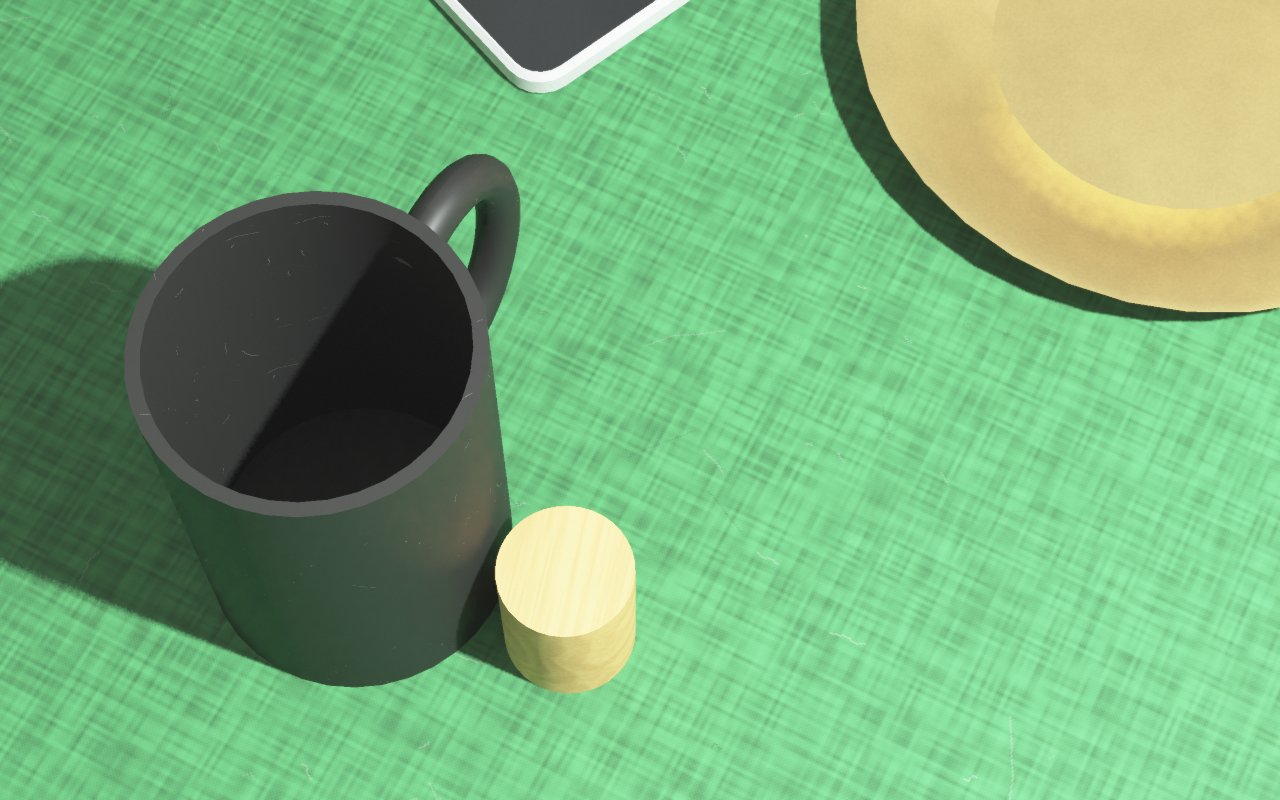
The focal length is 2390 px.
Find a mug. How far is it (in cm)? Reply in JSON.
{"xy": [331, 405], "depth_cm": 55.6}
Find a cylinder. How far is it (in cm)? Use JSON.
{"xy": [567, 598], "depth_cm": 50.4}
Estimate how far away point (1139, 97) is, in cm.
59.6
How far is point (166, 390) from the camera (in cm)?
48.4
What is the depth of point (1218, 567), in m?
0.55
